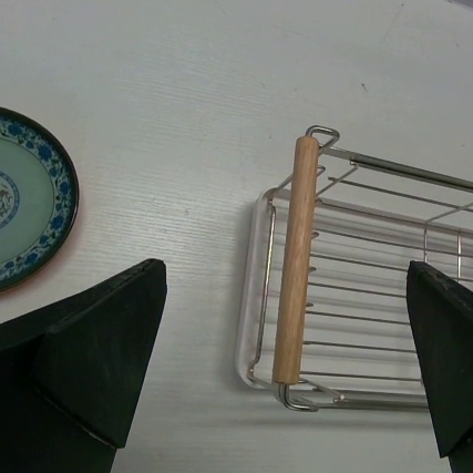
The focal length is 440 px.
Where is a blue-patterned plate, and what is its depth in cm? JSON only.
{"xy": [16, 186], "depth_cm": 34.9}
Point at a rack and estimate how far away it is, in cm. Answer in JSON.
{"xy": [338, 233], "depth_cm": 45.6}
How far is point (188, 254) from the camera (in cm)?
40.4
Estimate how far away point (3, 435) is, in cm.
7.0
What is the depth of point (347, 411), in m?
0.427
